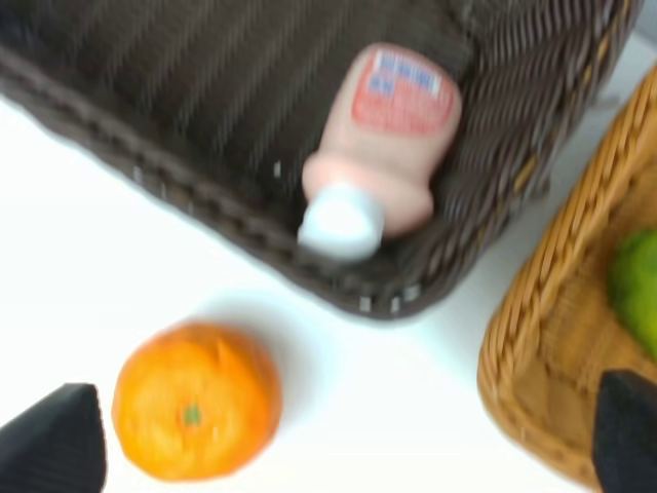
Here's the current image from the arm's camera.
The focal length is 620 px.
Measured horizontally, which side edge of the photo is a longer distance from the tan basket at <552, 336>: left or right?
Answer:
Left.
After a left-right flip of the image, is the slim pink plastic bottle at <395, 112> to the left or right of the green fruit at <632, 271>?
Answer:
Right.
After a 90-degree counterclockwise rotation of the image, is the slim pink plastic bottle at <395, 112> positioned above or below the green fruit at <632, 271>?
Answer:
Below.
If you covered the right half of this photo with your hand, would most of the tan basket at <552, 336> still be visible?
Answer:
No.
